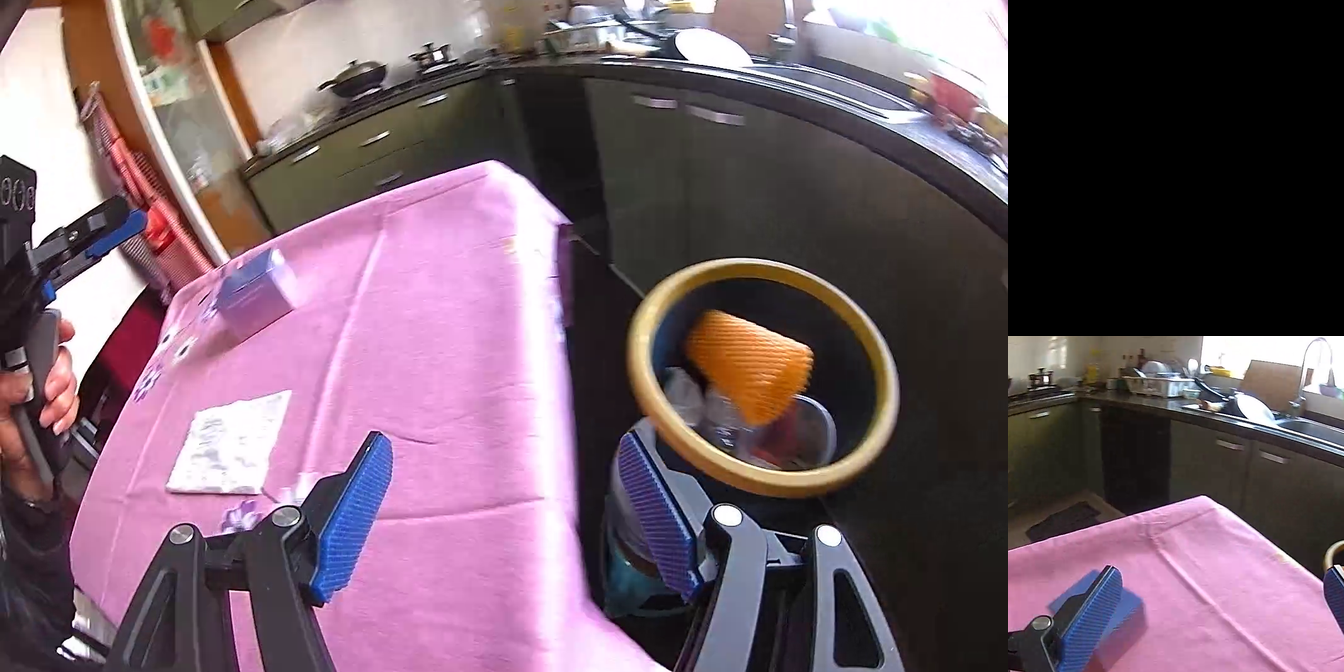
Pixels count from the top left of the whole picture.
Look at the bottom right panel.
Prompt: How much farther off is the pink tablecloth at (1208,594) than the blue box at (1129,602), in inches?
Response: about 3.1 inches

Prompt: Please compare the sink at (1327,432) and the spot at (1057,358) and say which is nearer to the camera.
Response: the sink at (1327,432)

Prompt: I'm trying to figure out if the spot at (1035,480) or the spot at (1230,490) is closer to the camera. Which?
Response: the spot at (1230,490)

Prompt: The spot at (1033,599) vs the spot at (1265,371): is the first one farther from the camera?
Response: nope

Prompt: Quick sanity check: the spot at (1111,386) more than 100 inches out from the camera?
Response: nope

